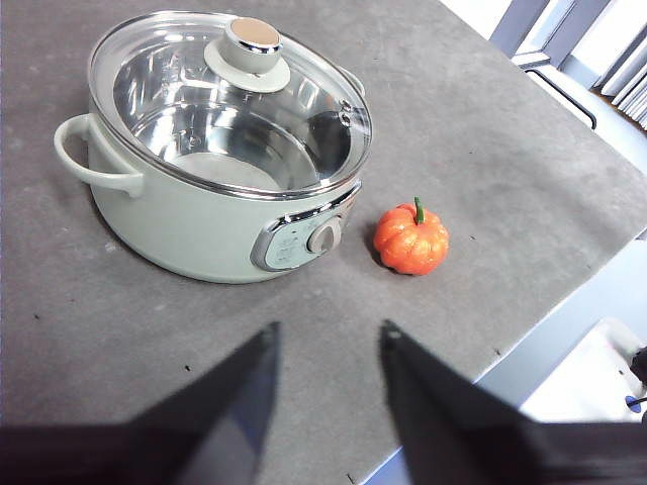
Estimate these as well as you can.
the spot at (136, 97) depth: 40.8cm
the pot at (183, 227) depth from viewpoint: 35.8cm
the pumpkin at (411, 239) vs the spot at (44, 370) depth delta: 13.6cm
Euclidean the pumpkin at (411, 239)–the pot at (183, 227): 23.6cm
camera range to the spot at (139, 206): 36.0cm
